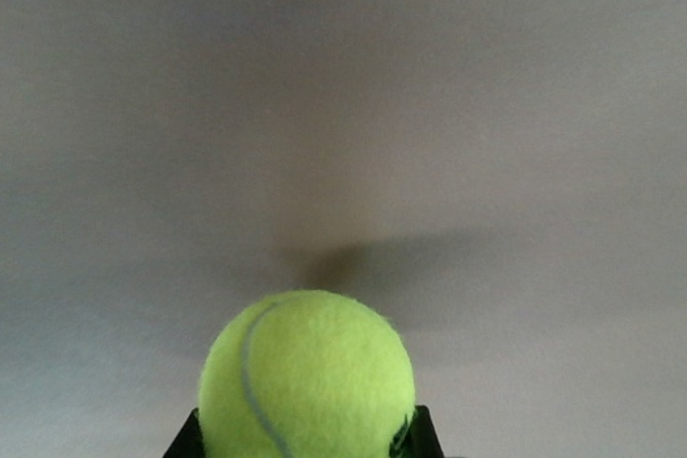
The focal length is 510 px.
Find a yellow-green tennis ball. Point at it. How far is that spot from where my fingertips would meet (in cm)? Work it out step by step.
Where the fingertips would meet: pixel (310, 428), depth ≈ 16.4 cm
Yellow-green tennis ball: pixel (306, 404), depth ≈ 11.0 cm
Forward = object depth − fingertip depth = 11.0 − 16.4 = -5.4 cm
Right of the fingertips ≈ 0.3 cm
Down from the fingertips ≈ -2.5 cm
Total distance = √(forward² + right² + down²) = √((-5.4)² + 0.3² + (-2.5)²) = 6.0 cm
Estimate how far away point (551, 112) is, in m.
0.135
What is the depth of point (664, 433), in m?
0.229
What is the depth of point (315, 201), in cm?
15.4
